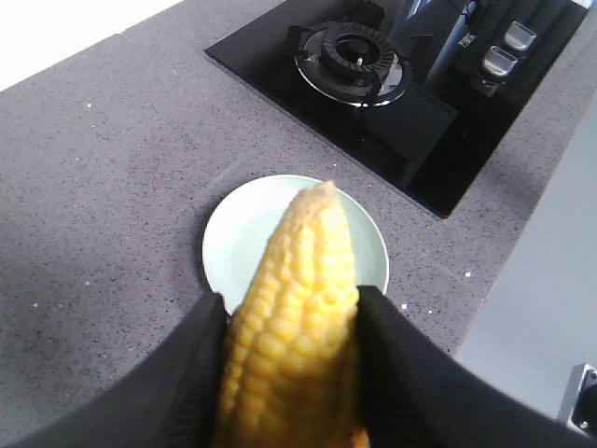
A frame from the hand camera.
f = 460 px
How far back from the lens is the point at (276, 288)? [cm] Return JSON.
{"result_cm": 10.3}
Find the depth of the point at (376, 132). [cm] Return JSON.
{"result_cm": 63.8}
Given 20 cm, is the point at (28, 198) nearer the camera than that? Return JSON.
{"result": false}
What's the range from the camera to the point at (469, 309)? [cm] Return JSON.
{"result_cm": 51.5}
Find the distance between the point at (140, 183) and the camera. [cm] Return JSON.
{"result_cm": 52.7}
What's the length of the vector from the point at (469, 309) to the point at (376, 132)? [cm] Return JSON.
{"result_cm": 26.1}
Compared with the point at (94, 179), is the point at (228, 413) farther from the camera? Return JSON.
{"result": false}
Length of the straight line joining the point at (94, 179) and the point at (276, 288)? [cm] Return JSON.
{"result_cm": 47.1}
